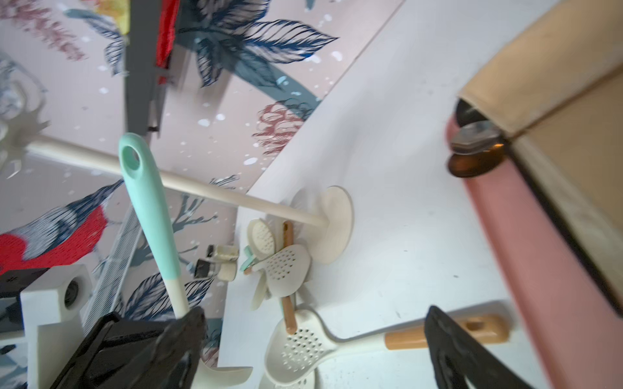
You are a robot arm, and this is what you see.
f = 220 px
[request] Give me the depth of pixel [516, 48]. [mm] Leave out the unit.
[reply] 211
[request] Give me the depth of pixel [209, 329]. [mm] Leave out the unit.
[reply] 793
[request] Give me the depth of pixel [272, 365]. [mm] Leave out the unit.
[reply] 364
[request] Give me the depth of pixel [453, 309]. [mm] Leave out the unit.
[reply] 225
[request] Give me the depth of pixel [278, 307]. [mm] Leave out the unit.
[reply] 504
